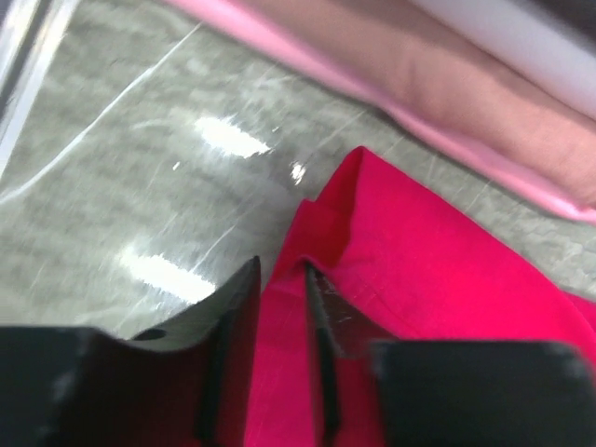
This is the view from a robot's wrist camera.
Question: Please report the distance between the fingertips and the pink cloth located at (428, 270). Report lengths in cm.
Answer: Roughly 7.4 cm.

